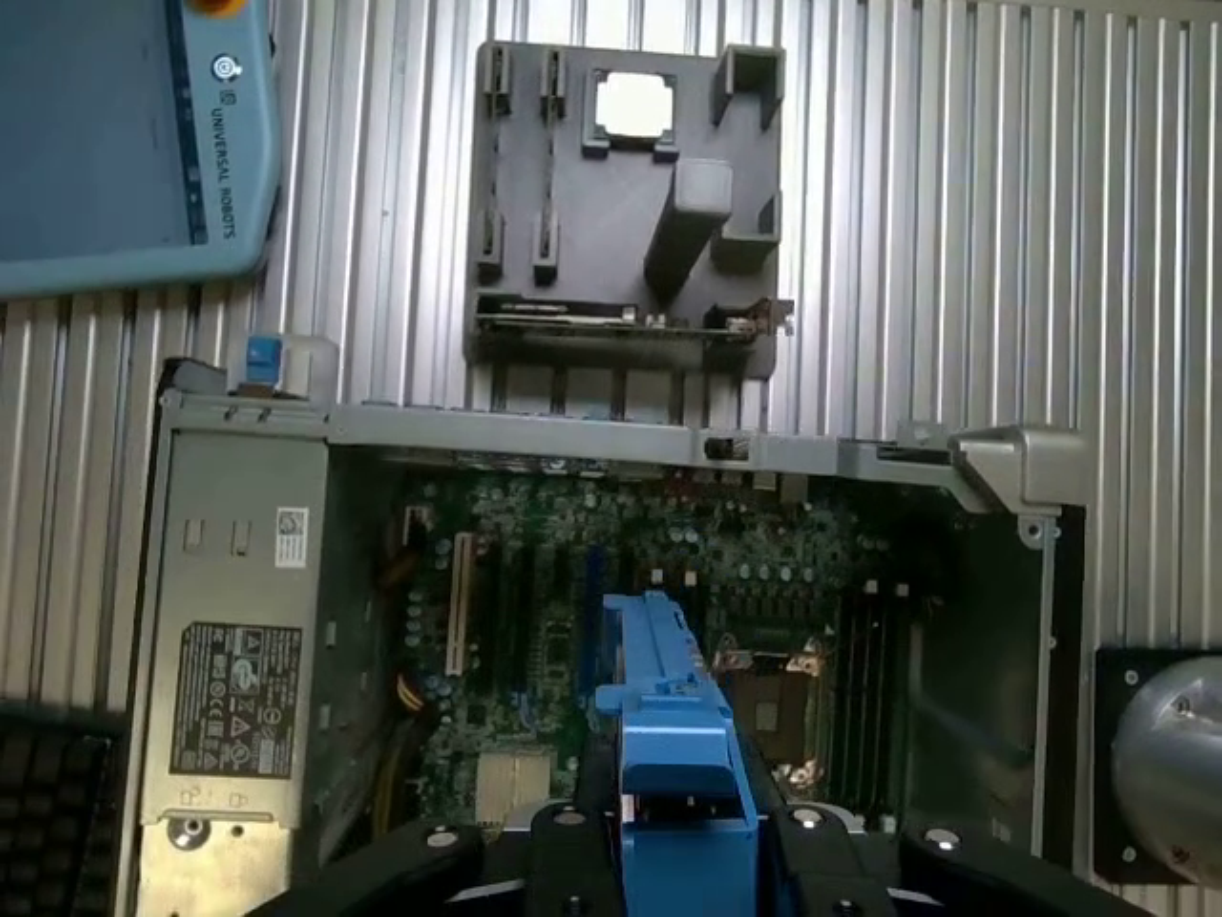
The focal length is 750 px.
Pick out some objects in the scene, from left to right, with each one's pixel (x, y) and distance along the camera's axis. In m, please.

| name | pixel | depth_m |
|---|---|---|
| black keyboard | [58, 776] | 0.439 |
| blue tablet controller | [142, 146] | 0.457 |
| green computer motherboard | [795, 600] | 0.478 |

